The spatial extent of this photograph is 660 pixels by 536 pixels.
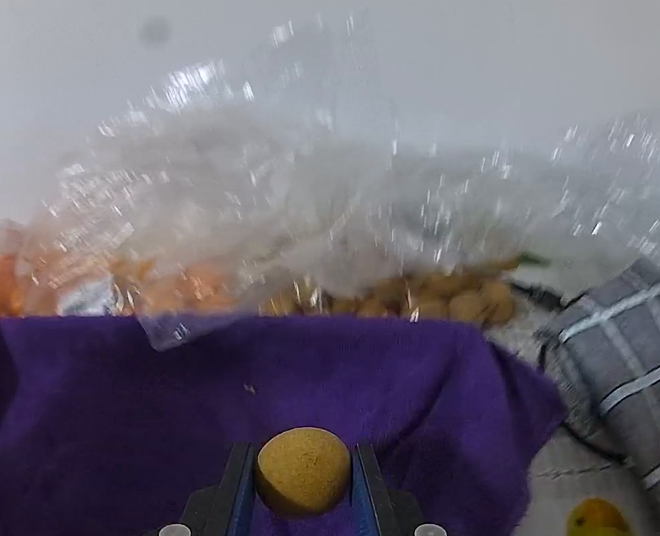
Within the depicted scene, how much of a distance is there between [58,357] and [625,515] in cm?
33.9

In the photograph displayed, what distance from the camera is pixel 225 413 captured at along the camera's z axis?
0.196m

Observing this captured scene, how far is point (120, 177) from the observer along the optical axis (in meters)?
0.252

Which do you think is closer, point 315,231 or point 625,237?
point 625,237

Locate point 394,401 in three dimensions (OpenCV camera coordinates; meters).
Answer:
(0.030, 0.060, 0.180)

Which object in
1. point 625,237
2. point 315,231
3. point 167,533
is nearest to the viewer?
point 167,533

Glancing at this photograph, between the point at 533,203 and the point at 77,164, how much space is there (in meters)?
0.295

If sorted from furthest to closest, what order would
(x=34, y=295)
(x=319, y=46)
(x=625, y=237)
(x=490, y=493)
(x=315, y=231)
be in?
(x=34, y=295) > (x=315, y=231) > (x=319, y=46) > (x=625, y=237) > (x=490, y=493)

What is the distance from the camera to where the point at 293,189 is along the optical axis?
0.736 ft

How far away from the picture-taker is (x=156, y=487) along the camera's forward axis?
16.3cm

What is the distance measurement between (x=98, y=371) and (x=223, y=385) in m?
0.085

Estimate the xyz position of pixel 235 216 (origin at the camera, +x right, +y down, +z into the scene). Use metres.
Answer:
(-0.053, -0.030, 0.231)

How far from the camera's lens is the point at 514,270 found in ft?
0.932

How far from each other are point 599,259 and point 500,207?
0.378 feet

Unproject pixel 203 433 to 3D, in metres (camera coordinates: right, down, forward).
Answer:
(-0.063, 0.081, 0.188)

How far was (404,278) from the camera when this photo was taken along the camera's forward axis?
229mm

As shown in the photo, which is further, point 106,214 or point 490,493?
point 106,214

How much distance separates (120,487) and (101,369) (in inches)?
3.23

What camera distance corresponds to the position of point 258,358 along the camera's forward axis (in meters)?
0.208

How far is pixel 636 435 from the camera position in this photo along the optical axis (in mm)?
139

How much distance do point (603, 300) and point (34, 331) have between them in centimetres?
34.9

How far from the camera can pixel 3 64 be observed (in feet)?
0.749

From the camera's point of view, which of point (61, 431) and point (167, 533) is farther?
point (61, 431)
